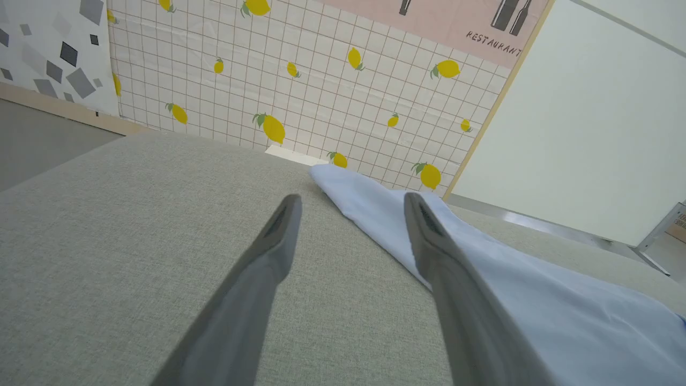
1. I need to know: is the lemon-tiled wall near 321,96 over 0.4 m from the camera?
yes
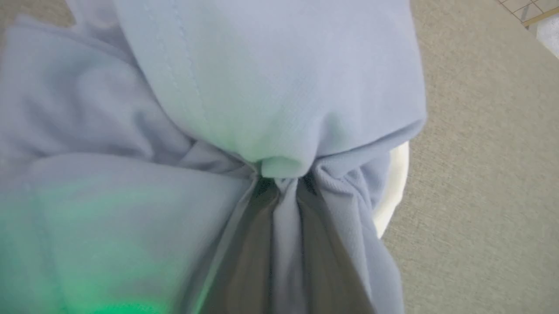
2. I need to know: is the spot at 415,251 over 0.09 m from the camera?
yes
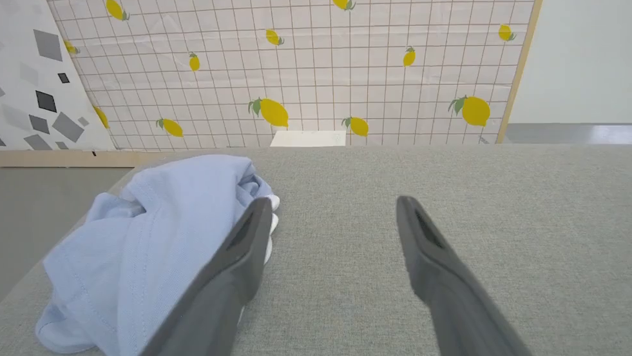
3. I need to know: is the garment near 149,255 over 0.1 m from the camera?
yes
